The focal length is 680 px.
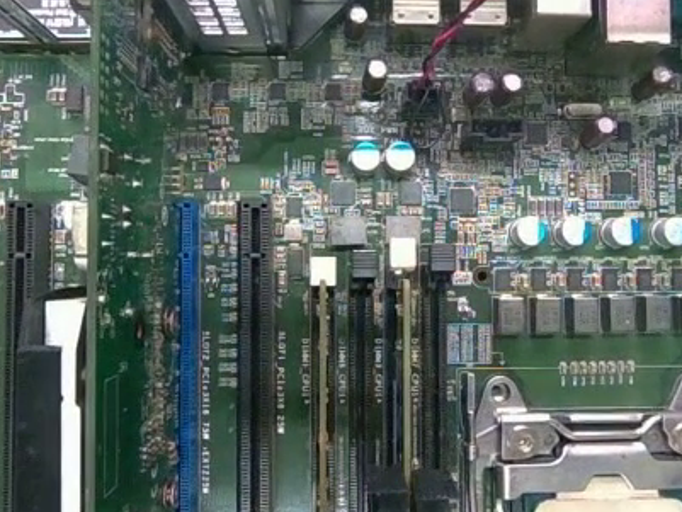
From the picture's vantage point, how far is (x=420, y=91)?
17.4 centimetres

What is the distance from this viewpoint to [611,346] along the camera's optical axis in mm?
189

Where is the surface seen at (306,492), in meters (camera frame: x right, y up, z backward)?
(-0.009, -0.065, -0.186)

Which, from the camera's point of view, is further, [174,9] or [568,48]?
[568,48]

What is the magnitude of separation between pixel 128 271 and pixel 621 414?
0.445 feet

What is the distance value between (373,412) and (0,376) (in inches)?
4.02

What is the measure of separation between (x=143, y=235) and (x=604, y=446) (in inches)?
5.23

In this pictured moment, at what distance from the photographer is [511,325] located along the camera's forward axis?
0.183 m

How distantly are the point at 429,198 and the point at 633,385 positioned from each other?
7.9 centimetres

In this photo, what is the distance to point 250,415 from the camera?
18.4 cm

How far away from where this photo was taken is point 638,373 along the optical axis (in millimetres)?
189

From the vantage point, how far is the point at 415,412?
0.186m

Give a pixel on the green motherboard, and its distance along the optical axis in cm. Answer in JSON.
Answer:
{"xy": [271, 160], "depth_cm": 18.9}

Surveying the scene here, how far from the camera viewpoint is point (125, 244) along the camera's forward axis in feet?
0.433

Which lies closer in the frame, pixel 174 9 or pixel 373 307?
pixel 174 9

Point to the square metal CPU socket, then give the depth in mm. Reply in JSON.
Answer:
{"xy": [597, 477], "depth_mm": 182}

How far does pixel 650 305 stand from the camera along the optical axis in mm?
182

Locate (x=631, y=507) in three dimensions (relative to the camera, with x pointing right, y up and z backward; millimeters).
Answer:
(79, -68, -180)
